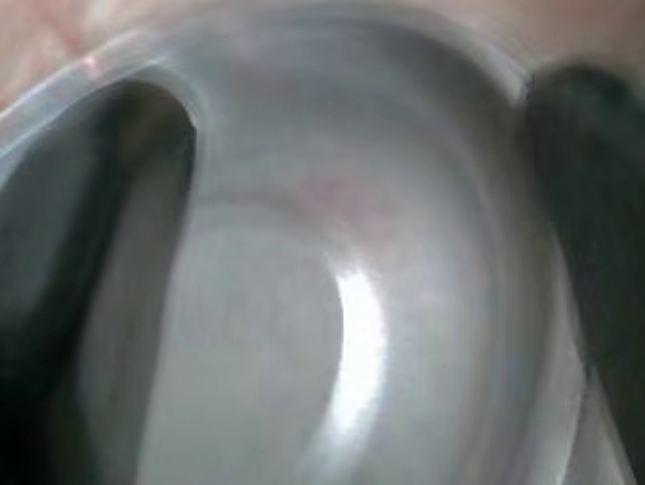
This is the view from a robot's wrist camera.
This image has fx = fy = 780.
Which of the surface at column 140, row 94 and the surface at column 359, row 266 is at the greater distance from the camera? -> The surface at column 359, row 266, by depth.
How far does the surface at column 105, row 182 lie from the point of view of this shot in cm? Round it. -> Looks like 7 cm.
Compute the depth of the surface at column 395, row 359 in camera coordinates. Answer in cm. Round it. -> About 14 cm.
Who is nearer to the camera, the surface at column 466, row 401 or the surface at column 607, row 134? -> Going with the surface at column 607, row 134.
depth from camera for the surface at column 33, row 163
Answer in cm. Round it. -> 7 cm from the camera.
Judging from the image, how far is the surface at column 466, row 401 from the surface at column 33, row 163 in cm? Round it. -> The distance is about 8 cm.
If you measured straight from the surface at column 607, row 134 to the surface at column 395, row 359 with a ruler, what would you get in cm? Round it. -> The distance is about 8 cm.
